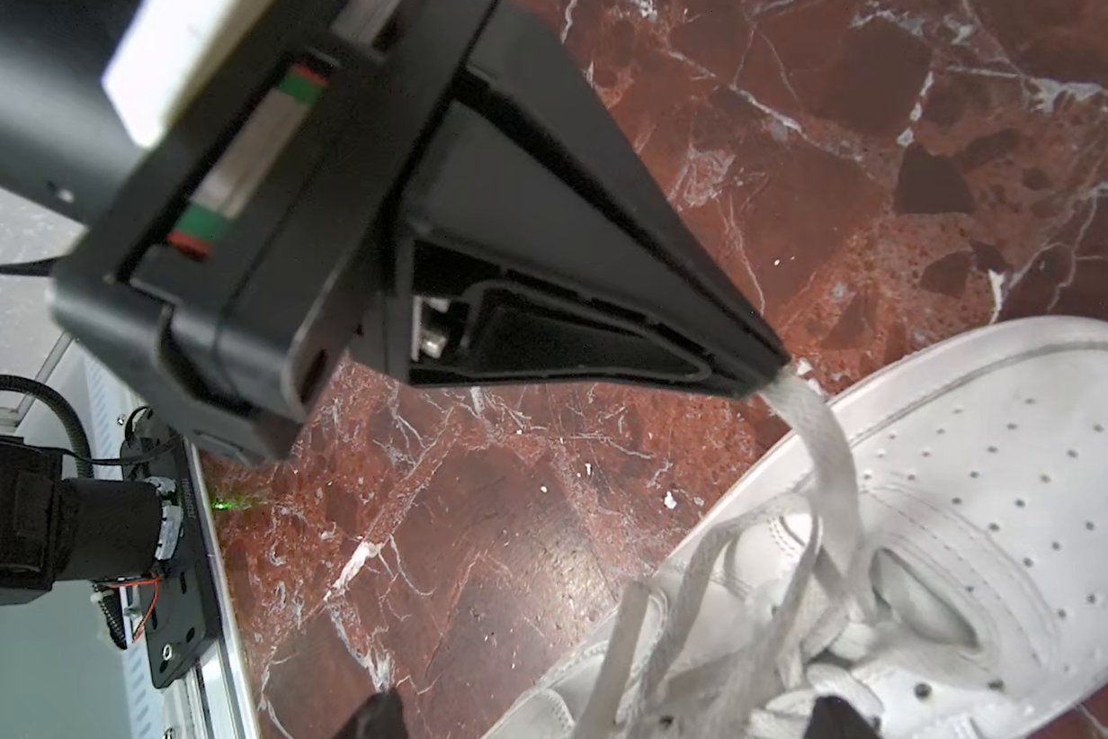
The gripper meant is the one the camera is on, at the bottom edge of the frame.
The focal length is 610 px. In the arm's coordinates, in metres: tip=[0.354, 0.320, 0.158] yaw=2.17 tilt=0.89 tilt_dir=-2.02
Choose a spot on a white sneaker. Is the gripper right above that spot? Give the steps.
White sneaker: at (1017, 536)
Where the gripper would land: (738, 655)
Gap right in the picture ≈ 0.064 m
Gap up in the picture ≈ 0.026 m
Picture right, in the arm's axes = (cos(yaw), sin(yaw)) = (cos(2.17), sin(2.17)) = (-0.564, 0.826)
Picture up, in the arm's axes = (-sin(yaw), cos(yaw)) = (-0.826, -0.564)
Move = gap right × picture right + gap up × picture up = 0.064 × (-0.564, 0.826) + 0.026 × (-0.826, -0.564) = (-0.058, 0.038) m
Target = tip + move = (0.354, 0.320) + (-0.058, 0.038) = (0.296, 0.358) m
Length of the move = √((-0.058)² + 0.038²) = 0.069 m
Lined up (within 0.02 m)? 0.069 ≥ 0.02, so no
